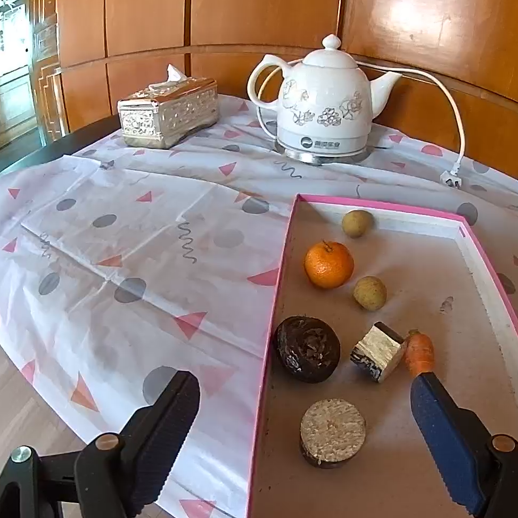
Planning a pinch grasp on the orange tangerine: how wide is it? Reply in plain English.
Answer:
Approximately 4.0 cm.
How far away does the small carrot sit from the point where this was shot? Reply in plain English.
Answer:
It's roughly 20.8 cm from the lens.
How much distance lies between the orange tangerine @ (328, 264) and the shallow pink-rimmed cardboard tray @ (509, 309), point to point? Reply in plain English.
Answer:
I'd say 15.7 cm.
